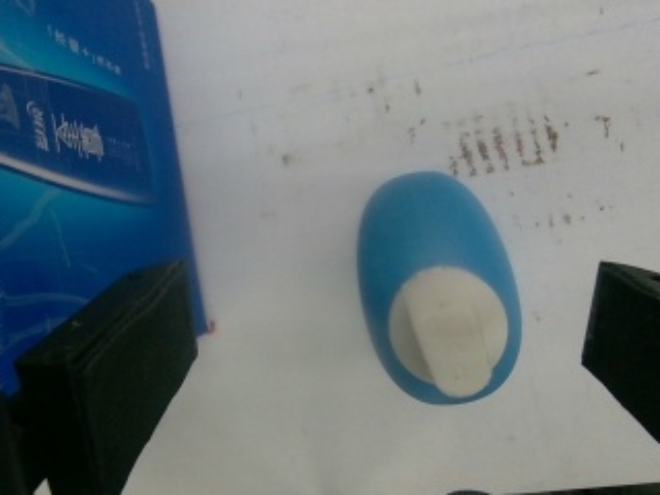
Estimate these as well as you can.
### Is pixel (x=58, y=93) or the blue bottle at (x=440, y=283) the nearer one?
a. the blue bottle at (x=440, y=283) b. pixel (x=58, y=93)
a

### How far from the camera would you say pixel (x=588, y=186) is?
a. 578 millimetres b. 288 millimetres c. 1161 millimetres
b

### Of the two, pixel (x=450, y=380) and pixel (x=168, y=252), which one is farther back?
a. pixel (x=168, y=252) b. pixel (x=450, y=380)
a

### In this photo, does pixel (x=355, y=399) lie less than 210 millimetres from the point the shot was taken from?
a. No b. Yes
a

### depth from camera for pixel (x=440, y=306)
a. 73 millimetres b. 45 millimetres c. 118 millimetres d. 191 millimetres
c

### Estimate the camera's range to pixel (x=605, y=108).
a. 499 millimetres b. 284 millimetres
b

